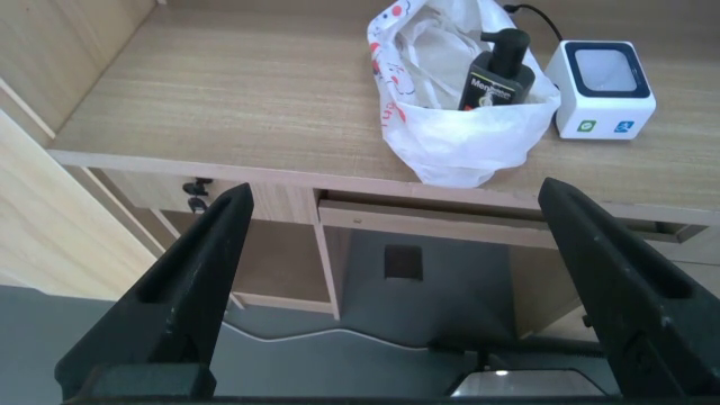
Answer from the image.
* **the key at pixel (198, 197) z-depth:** 491 mm
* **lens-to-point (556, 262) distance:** 806 mm
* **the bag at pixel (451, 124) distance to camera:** 345 mm
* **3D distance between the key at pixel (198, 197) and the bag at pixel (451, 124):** 339 mm
